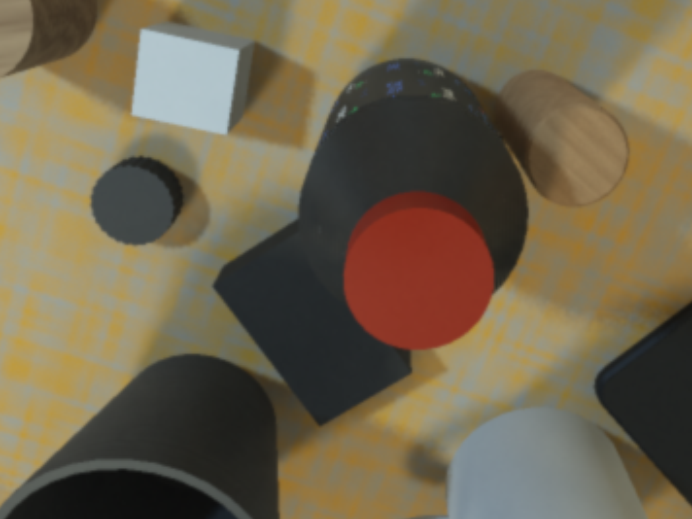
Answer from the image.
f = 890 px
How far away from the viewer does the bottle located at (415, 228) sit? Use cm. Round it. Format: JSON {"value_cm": 17}
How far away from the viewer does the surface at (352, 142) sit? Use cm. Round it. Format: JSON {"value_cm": 21}
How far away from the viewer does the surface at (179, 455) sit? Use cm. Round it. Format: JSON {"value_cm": 26}
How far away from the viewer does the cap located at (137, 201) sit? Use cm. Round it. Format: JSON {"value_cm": 31}
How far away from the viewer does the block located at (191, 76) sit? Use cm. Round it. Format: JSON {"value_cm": 28}
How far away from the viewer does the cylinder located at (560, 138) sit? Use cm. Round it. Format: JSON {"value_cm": 23}
